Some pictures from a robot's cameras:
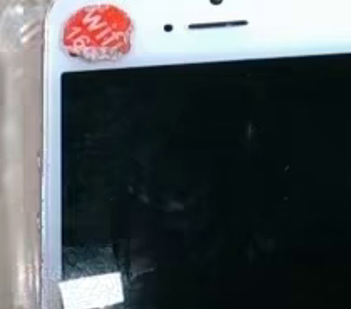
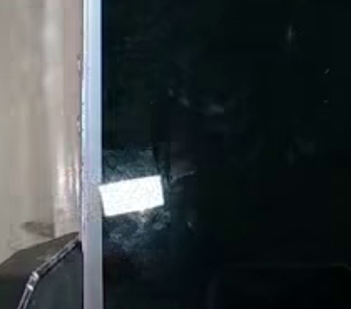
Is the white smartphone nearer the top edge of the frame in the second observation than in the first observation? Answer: yes
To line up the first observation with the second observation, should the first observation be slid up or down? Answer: up
